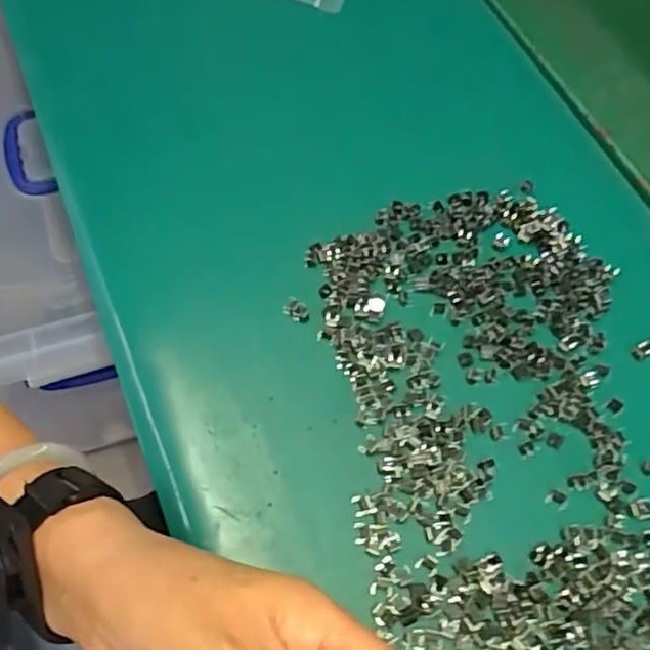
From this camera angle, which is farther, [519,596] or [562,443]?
[562,443]

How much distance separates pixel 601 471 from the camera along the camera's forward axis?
311 mm

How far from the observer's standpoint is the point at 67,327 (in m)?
0.717

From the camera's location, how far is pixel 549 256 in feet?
1.199

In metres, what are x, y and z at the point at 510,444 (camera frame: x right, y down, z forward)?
(0.085, 0.057, 0.315)

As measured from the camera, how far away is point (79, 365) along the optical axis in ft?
2.339

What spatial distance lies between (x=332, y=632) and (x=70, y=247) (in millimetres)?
673

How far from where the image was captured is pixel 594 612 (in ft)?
0.910

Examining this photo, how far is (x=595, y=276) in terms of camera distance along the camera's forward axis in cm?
36.4

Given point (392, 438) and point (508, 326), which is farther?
point (508, 326)

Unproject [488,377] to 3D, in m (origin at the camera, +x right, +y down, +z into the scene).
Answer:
(0.079, 0.027, 0.333)

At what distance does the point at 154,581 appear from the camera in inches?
8.27

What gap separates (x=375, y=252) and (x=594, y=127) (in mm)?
164

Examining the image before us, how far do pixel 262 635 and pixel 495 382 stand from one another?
0.180 metres

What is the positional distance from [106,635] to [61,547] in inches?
1.51

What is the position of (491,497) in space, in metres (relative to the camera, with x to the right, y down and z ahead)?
(0.074, 0.078, 0.301)

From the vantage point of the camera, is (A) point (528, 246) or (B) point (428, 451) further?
(A) point (528, 246)

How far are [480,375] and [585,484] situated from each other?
0.221 feet

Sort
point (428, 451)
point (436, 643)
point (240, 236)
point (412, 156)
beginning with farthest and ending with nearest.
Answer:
point (240, 236) → point (412, 156) → point (428, 451) → point (436, 643)

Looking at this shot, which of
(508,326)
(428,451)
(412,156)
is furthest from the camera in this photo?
(412,156)

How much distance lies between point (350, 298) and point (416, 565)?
0.135 m

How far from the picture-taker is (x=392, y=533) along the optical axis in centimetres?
28.6

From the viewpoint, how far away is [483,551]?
0.939ft
